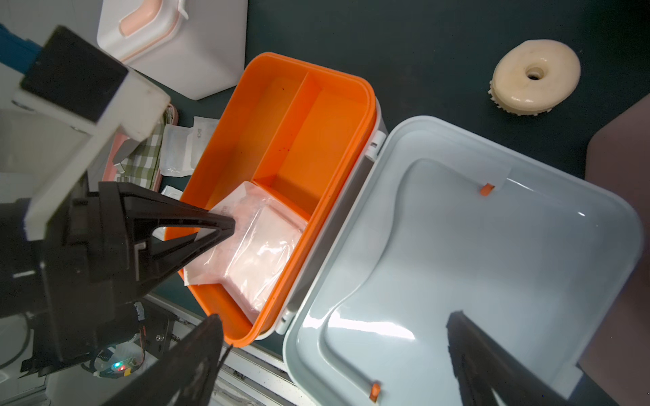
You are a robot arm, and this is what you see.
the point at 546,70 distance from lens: 8.7 in
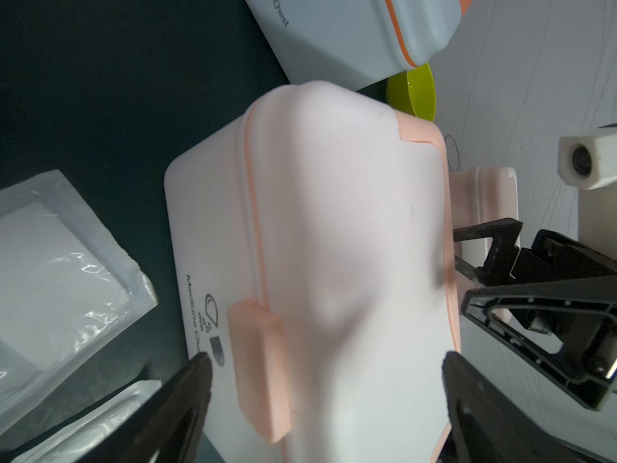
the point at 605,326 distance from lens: 5.4 in
